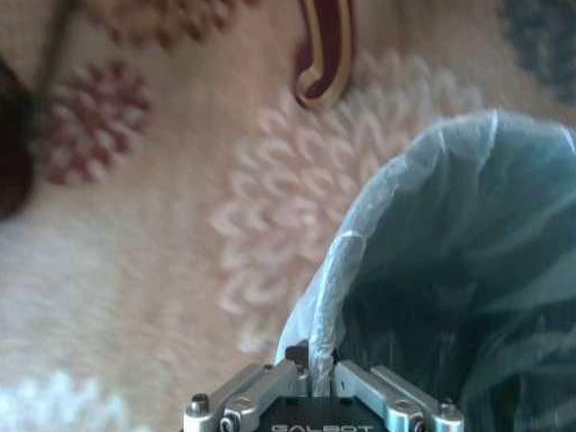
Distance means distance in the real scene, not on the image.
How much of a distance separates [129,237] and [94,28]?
40.9 centimetres

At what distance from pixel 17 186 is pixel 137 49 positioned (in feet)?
0.937

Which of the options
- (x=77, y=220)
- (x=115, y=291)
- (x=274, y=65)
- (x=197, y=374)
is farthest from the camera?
(x=274, y=65)

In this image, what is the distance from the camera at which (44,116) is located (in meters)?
0.663

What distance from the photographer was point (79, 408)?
1.498 feet

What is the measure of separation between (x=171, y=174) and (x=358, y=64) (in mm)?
338

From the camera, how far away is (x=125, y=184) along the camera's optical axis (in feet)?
1.928

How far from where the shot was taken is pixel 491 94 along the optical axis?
1.788ft

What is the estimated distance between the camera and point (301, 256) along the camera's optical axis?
1.624 ft

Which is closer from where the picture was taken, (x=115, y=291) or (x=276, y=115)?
(x=115, y=291)

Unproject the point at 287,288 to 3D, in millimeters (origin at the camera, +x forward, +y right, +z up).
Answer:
(481, 0, -71)

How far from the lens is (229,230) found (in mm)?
526

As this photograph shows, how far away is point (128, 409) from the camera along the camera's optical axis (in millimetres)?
448

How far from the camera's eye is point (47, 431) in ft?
1.483

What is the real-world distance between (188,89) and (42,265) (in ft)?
1.030

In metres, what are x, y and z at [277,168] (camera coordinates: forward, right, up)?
(0.558, -0.016, 0.054)

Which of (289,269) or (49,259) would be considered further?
(49,259)
